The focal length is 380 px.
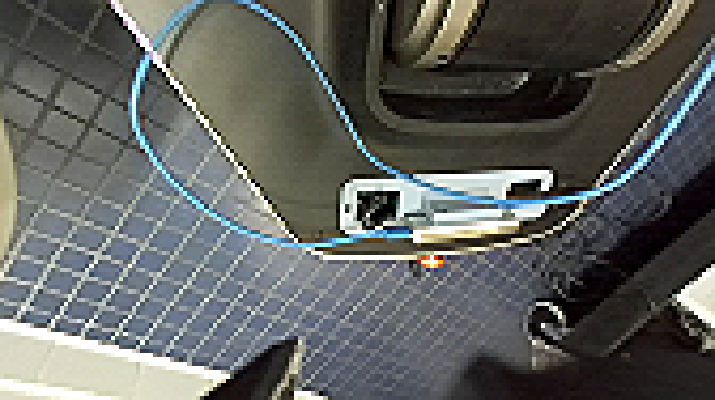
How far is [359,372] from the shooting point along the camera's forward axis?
104.3cm

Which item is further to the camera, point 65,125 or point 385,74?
point 65,125

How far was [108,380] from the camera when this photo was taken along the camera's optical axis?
721mm

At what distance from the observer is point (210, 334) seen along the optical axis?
823 millimetres

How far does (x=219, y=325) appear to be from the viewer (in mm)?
817

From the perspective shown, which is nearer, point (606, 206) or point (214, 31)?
point (214, 31)

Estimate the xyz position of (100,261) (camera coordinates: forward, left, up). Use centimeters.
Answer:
(66.9, 44.5, -9.0)

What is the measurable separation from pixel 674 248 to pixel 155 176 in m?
1.15

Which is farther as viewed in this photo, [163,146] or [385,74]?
[163,146]

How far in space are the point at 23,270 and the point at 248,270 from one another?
1.213 ft

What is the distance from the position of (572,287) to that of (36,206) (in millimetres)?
1275

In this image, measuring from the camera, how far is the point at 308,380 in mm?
990

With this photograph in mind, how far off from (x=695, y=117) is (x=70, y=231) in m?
1.34

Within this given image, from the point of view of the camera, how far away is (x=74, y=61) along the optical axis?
1.699ft

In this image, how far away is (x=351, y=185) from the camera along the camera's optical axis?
337mm

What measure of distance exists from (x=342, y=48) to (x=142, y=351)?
2.569ft

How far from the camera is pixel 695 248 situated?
2.903ft

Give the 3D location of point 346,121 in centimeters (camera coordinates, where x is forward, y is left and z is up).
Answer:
(30.2, 0.5, 7.1)

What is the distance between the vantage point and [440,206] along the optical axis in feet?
1.18

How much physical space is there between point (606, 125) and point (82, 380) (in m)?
0.91

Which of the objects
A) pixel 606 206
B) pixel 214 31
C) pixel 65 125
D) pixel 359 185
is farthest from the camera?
pixel 606 206

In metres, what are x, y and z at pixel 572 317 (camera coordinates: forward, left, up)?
(1.123, -0.649, -0.314)

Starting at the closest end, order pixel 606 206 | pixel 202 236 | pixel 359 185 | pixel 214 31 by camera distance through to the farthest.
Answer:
1. pixel 214 31
2. pixel 359 185
3. pixel 202 236
4. pixel 606 206
